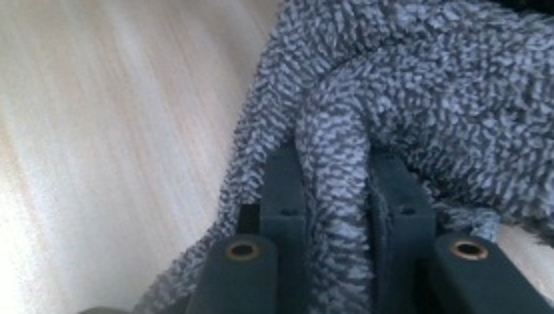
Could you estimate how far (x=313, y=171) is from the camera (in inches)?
3.08

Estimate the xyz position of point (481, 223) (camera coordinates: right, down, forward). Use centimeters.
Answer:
(3.8, 1.2, 7.9)

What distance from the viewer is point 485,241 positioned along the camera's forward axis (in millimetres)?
69

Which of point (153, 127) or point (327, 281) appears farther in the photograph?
point (153, 127)

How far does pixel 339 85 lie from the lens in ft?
0.282

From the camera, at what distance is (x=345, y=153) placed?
7.9cm

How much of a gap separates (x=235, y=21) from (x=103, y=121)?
52 millimetres

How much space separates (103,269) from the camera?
4.80 inches

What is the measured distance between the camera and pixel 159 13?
0.144m

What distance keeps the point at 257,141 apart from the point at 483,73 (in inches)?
1.83

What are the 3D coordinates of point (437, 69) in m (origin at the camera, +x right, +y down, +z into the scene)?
(0.030, -0.017, 0.081)

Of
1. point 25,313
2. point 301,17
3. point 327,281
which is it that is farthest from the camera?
point 25,313

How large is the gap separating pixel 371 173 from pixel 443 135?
0.59 inches

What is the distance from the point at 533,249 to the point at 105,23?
0.147 metres

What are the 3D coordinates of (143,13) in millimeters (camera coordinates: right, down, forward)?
(-44, -48, 144)

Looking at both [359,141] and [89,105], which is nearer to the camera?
[359,141]

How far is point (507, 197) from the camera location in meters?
0.076

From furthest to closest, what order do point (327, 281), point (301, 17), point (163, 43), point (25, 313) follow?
point (163, 43), point (25, 313), point (301, 17), point (327, 281)

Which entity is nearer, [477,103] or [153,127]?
[477,103]

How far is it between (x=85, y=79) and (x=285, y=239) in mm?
100

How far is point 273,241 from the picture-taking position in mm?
71

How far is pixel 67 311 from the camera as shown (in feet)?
0.391

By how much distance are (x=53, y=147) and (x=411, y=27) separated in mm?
107
